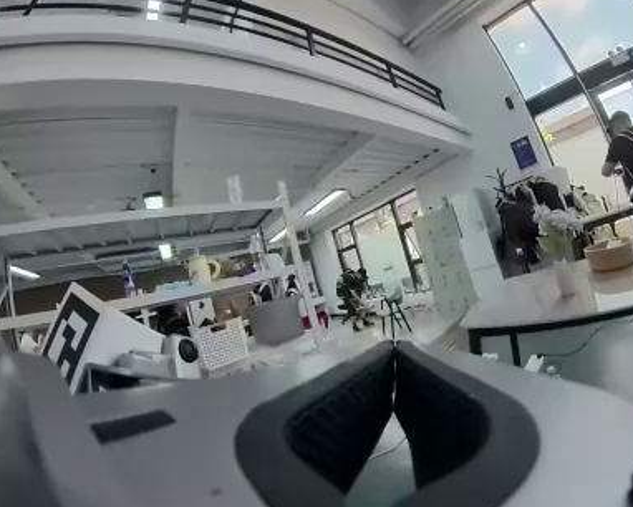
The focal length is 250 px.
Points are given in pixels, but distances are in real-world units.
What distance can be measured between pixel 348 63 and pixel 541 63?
300.8 centimetres

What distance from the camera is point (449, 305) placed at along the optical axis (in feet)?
12.032

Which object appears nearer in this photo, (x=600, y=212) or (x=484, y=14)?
(x=600, y=212)

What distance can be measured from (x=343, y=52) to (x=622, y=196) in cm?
417.2

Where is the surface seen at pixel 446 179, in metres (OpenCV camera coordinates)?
(2.155, -1.243, 3.680)

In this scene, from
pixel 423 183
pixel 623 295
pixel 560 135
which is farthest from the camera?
pixel 423 183

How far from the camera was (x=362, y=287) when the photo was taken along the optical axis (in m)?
5.038

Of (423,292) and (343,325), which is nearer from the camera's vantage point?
(423,292)

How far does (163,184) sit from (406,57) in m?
4.273

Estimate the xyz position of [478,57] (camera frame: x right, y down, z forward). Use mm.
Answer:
(2416, -3213, 2701)

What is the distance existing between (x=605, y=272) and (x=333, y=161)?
3132mm

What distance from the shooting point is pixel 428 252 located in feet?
12.600

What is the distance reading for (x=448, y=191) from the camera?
12.123 ft

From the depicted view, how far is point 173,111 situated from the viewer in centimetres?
198.4

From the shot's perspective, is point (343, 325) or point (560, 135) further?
point (343, 325)

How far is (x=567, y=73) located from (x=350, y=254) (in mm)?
5394

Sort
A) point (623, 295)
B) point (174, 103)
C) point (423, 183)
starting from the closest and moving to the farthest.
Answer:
1. point (623, 295)
2. point (174, 103)
3. point (423, 183)

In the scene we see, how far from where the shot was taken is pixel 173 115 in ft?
6.622

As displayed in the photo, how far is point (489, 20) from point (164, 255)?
709.3 centimetres

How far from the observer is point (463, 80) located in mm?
3008

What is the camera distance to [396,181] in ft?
14.833

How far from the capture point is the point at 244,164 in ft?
10.201

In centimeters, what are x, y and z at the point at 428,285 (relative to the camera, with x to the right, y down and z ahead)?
(216.8, 69.0, 460.3)
